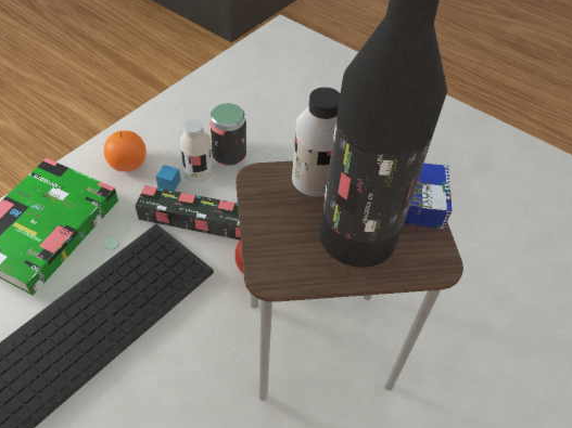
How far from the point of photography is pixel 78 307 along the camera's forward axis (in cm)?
80.4

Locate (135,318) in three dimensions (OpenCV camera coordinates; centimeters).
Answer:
(-21.2, 14.7, 79.5)

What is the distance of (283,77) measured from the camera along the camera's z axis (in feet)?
3.85

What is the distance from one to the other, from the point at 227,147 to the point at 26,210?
339 mm

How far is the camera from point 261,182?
61.3cm

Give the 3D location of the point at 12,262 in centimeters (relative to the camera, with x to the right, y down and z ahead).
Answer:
(-40.3, 7.2, 82.4)

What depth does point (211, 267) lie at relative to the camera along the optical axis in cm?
87.5

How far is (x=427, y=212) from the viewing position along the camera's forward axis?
0.57 m

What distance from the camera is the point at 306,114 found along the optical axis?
0.55 m

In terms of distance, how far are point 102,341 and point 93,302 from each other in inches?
2.65

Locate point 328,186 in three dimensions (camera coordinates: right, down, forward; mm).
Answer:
(37, -24, 509)

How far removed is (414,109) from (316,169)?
0.18 meters

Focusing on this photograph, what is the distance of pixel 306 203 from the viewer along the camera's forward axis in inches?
23.52

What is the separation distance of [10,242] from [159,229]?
223 mm

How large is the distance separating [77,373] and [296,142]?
435 mm

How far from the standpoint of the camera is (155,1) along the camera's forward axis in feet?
8.15

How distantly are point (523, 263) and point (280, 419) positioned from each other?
452 mm

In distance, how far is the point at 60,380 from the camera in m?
0.73
